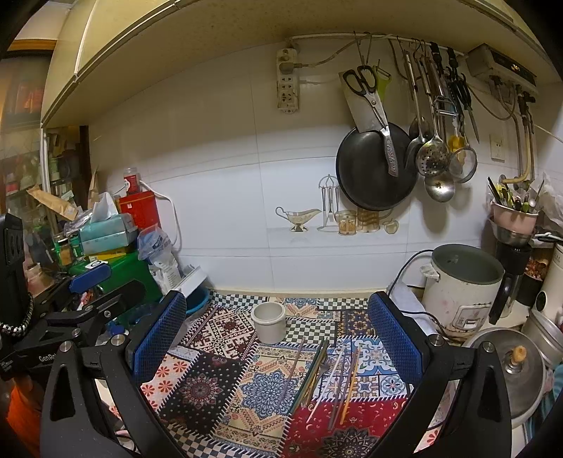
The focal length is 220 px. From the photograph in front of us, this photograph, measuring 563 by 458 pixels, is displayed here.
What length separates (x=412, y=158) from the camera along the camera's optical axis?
43.5cm

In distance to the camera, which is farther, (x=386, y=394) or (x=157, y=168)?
(x=157, y=168)

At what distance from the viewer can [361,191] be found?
501mm

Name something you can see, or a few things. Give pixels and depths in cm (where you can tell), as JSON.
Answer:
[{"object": "patchwork-patterned tablecloth", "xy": [211, 388], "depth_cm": 39.3}, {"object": "small white cylindrical ceramic cup", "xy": [269, 322], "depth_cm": 49.9}, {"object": "black round pan", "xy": [373, 169], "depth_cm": 46.7}, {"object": "white rice cooker", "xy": [461, 296]}]

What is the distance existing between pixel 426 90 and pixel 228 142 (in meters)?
0.570

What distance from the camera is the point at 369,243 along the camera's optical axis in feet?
1.979

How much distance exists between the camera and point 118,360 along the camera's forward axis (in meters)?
0.055

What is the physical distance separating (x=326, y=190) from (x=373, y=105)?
0.266 meters

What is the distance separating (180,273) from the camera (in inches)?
27.41

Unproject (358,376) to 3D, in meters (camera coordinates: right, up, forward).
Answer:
(0.189, -0.325, 0.389)

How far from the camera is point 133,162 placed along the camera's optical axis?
0.682 meters

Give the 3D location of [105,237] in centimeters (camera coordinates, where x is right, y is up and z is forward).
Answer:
(-54.6, -1.5, 54.2)

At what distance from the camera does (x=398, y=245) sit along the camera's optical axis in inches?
22.99

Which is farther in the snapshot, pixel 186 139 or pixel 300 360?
pixel 186 139

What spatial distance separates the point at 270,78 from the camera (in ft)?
1.655

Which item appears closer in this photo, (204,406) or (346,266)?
(204,406)

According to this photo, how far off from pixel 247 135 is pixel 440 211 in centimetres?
62.1

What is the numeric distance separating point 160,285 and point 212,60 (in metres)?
0.726
